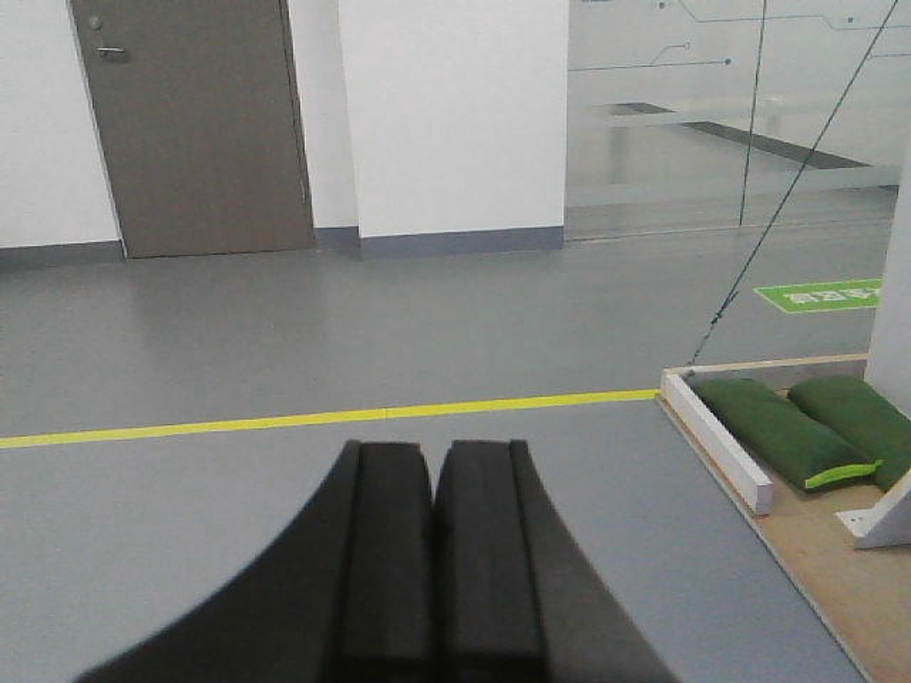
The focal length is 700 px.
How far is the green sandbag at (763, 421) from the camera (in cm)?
158.7
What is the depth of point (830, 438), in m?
1.530
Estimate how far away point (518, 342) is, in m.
2.305
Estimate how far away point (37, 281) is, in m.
3.166
